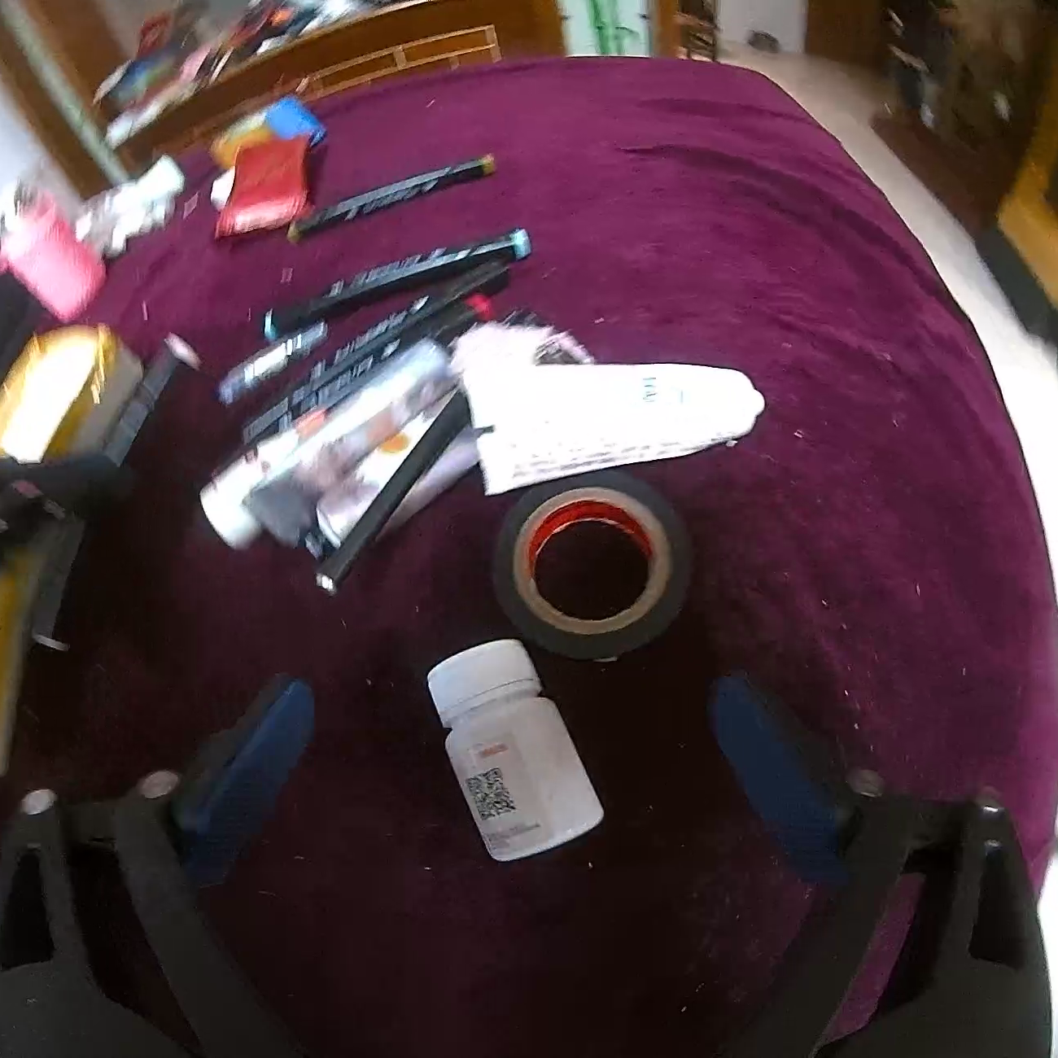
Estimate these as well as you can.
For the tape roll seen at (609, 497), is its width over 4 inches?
no
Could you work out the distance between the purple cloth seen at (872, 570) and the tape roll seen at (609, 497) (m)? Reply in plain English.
Measured point to point, the purple cloth seen at (872, 570) and the tape roll seen at (609, 497) are 0.099 metres apart.
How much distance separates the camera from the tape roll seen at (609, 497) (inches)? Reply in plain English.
Seen from the camera, the tape roll seen at (609, 497) lies at a depth of 6.1 inches.
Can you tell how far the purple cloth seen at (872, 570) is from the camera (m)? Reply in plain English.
The distance from the camera to the purple cloth seen at (872, 570) is 0.142 metres.
